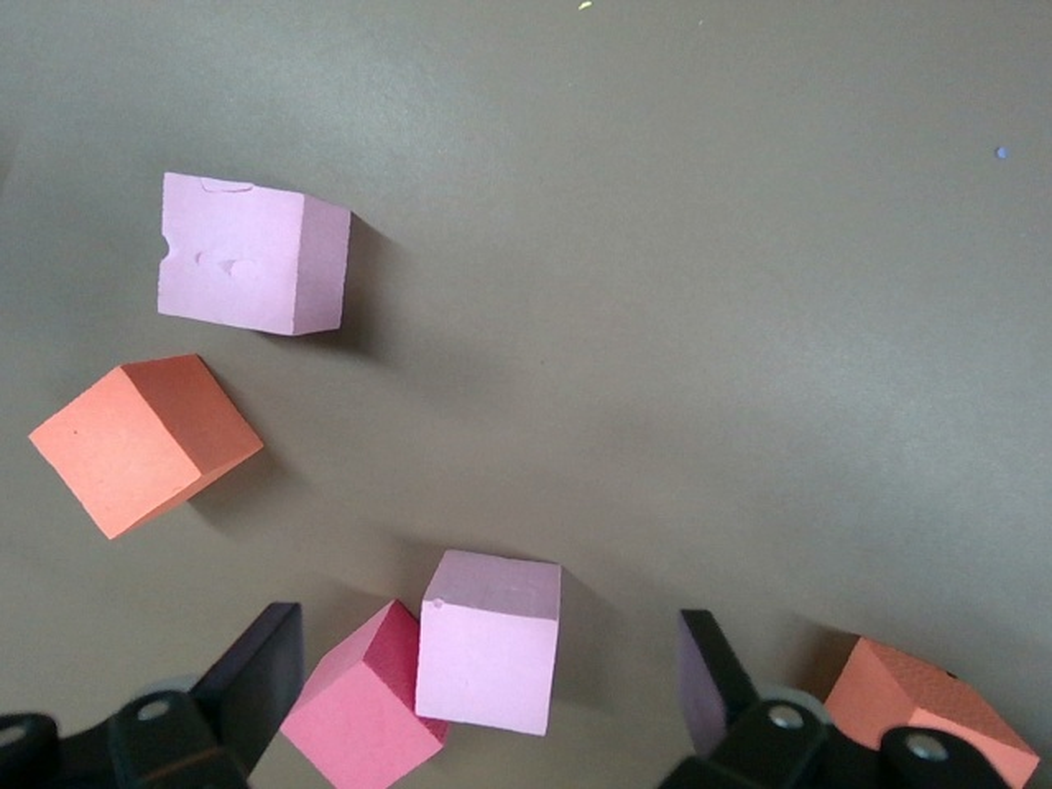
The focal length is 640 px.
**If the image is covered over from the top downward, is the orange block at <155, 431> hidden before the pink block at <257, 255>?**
no

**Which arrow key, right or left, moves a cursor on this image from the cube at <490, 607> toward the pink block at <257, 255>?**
left

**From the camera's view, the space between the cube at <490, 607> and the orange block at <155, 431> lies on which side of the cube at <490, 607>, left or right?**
left

